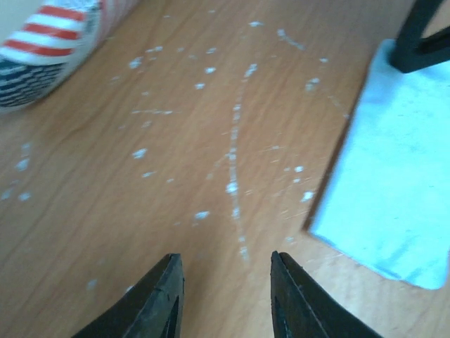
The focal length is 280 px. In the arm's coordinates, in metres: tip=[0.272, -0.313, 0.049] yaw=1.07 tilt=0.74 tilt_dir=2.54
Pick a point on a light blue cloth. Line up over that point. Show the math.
Light blue cloth: pixel (383, 214)
Where the gripper would land: (219, 266)
Offset right in the picture ≈ 0.087 m
Offset up in the picture ≈ 0.026 m
Picture right, in the arm's axes = (cos(yaw), sin(yaw)) = (cos(1.07), sin(1.07)) = (0.480, 0.877)
Picture up, in the arm's axes = (-sin(yaw), cos(yaw)) = (-0.877, 0.480)
Move = offset right × picture right + offset up × picture up = 0.087 × (0.480, 0.877) + 0.026 × (-0.877, 0.480) = (0.019, 0.089) m
Goal = tip + move = (0.272, -0.313) + (0.019, 0.089) = (0.291, -0.224) m
Length of the move = √(0.019² + 0.089²) = 0.091 m
Lined up before the move (within 0.02 m)? 0.091 ≥ 0.02, so no
